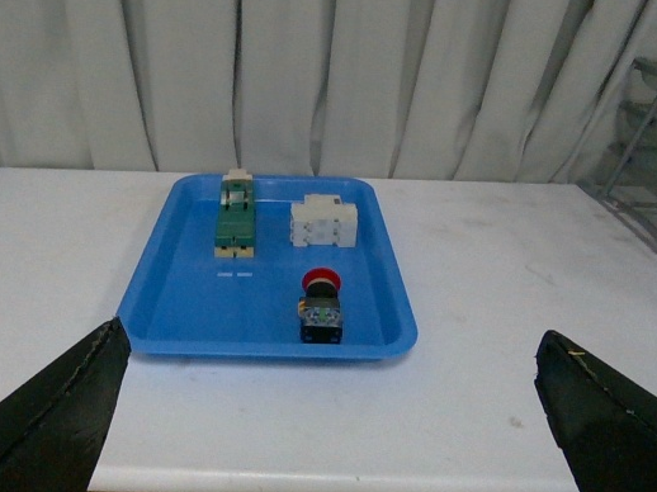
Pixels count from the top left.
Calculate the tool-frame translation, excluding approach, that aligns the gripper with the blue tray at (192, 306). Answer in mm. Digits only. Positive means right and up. (-94, -256)
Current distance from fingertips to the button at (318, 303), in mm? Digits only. 359
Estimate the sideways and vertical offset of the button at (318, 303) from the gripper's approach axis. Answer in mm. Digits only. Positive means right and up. (28, -224)
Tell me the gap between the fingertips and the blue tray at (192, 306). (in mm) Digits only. 415
